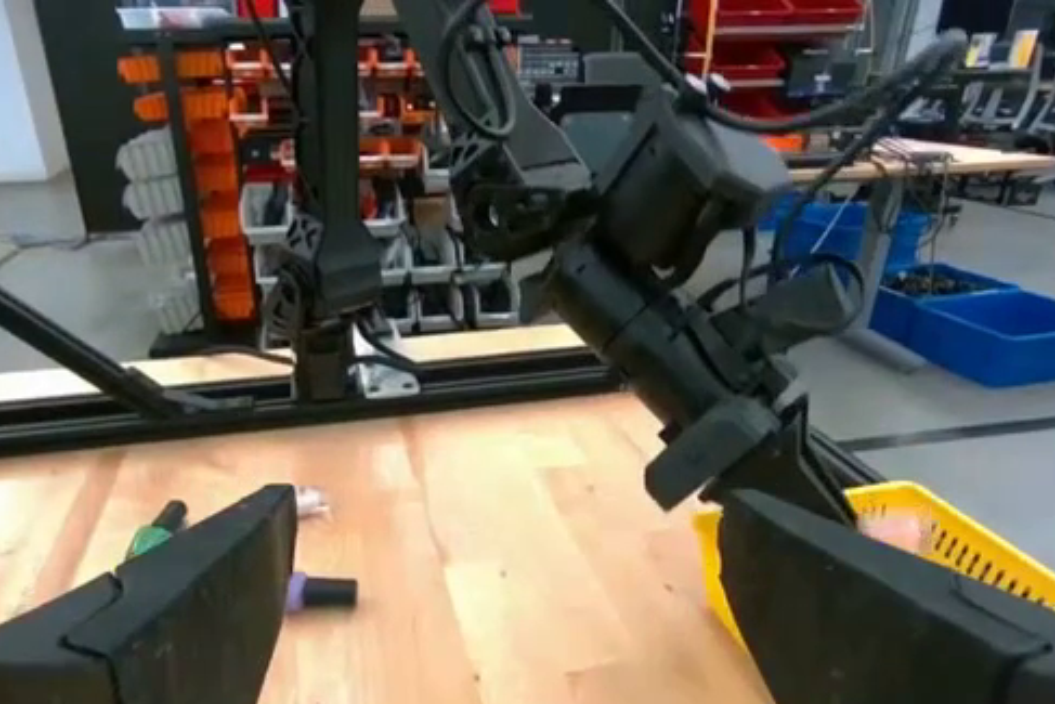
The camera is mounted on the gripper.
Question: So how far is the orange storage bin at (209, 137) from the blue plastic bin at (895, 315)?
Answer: About 271.5 centimetres

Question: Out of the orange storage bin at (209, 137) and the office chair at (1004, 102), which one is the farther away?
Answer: The office chair

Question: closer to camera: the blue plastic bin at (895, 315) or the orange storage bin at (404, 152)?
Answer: The orange storage bin

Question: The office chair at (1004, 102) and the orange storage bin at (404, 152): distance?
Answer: About 520.2 centimetres

